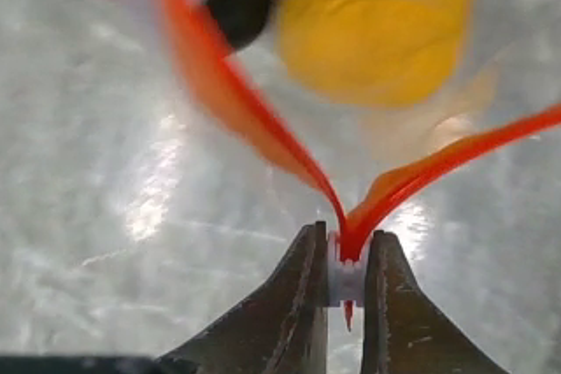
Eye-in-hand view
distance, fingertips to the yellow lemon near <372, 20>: 0.096 m
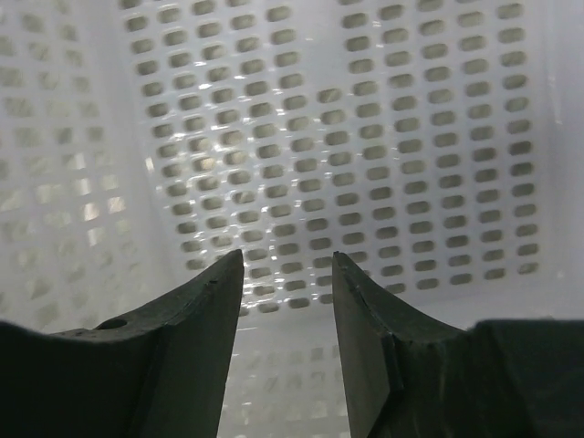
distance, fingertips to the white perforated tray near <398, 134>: 0.079 m
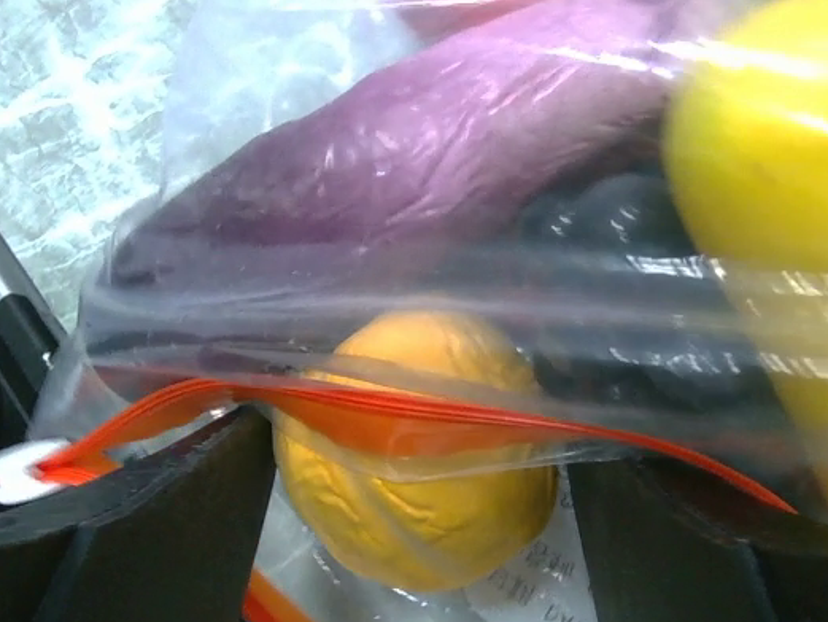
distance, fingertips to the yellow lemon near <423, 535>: 0.034 m
